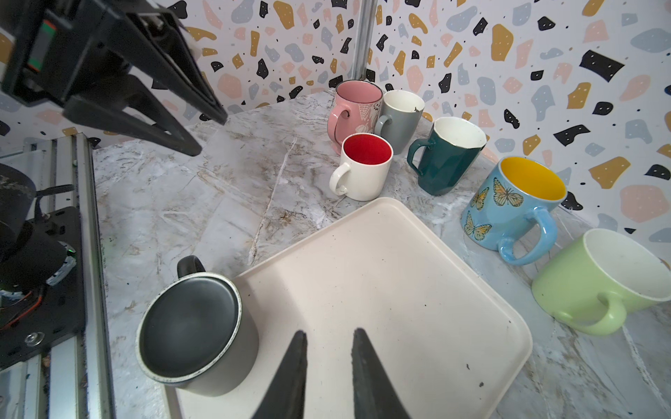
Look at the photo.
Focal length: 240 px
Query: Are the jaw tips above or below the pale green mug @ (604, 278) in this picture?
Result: below
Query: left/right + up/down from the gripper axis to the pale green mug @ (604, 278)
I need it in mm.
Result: 291 millimetres to the right, 86 millimetres down
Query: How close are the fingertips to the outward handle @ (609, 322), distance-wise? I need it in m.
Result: 0.315 metres
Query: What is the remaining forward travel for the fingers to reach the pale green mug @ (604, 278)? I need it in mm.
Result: 125 millimetres
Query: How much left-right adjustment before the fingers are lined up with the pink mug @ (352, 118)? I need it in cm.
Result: 4.5 centimetres to the right
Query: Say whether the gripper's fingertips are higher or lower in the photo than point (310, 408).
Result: higher
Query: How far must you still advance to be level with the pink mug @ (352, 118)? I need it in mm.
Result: 381 millimetres
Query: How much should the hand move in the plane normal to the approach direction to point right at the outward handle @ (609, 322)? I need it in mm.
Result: 279 millimetres to the right, 113 millimetres down
